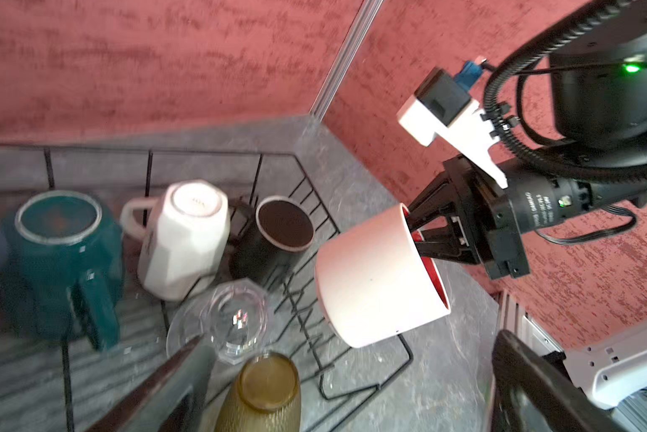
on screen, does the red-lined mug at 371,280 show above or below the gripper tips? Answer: above
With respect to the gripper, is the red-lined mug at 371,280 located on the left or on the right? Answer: right
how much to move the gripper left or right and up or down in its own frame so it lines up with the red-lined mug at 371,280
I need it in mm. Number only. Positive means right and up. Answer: [15, -51]
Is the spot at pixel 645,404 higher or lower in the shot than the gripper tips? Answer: lower
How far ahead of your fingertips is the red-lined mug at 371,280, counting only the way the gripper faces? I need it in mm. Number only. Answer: 82
